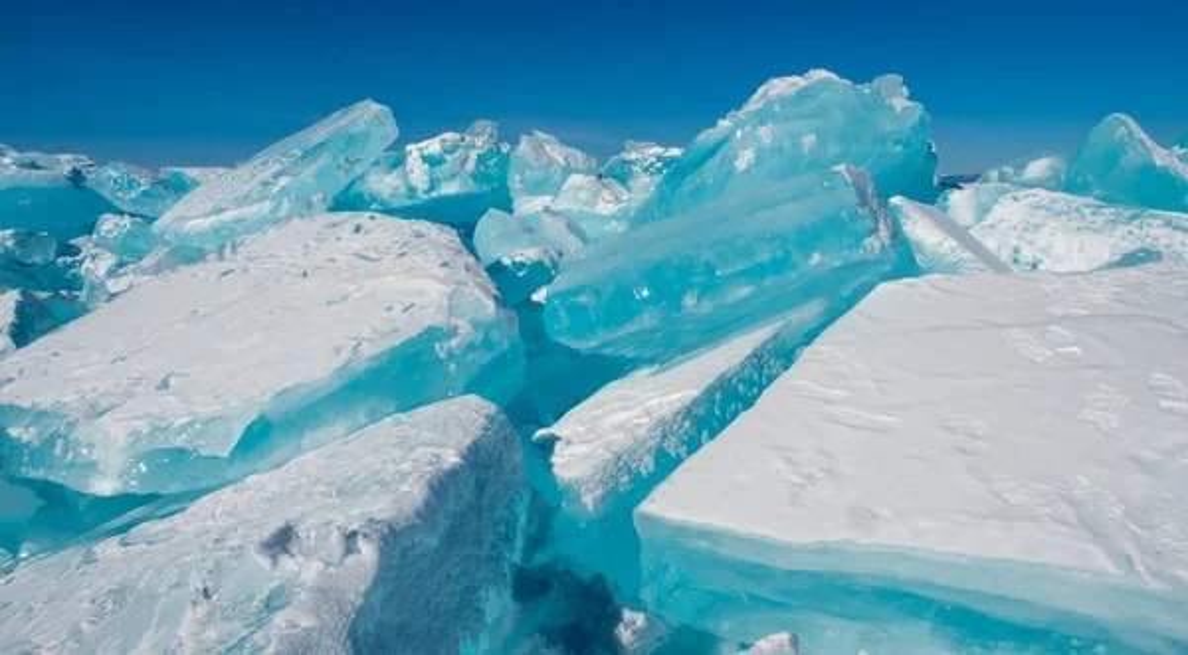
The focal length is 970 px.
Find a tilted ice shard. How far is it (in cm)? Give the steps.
Location: (723, 266)
Edge pixels: (545, 321), (890, 218)
Size in pixels = √((890 - 545)² + (321 - 218)²) = 360 px
Physical size ≈ 145.0 cm
Depth = focal length · physical size / size in pixels = 970 · 145.0 / 360 = 390.7 cm
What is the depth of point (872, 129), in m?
5.03
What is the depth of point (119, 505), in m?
3.36
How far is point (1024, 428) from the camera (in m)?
2.91
